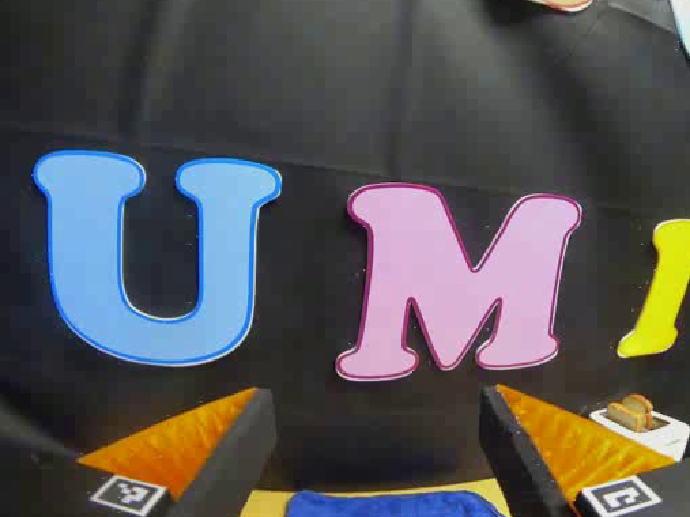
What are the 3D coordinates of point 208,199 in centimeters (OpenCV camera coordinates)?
(-16.8, -7.8, 51.1)

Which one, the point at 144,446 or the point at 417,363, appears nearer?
the point at 144,446

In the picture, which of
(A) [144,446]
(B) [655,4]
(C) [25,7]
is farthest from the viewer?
(B) [655,4]

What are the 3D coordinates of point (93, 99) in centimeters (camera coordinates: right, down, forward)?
(-34.0, -22.2, 47.1)

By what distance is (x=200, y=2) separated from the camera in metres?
0.487

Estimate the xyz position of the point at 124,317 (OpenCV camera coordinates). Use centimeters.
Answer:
(-28.5, 9.7, 51.4)

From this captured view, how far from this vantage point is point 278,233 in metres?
0.538

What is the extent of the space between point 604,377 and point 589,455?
2.248 ft

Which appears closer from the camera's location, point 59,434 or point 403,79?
point 403,79

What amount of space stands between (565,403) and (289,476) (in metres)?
0.477

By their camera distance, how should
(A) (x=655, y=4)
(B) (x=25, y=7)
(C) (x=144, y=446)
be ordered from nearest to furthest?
1. (C) (x=144, y=446)
2. (B) (x=25, y=7)
3. (A) (x=655, y=4)

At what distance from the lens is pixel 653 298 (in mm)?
597

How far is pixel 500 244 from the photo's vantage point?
0.573 m

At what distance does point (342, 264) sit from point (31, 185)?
0.437 meters

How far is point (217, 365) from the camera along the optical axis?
562 millimetres

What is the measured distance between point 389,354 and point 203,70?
19.69 inches

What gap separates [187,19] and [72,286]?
17.20 inches

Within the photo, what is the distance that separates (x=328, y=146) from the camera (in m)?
0.528

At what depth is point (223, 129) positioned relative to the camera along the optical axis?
1.662 feet

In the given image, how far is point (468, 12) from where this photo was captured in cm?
52.5

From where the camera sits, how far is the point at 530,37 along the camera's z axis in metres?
0.531

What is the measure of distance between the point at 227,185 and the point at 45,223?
261 millimetres
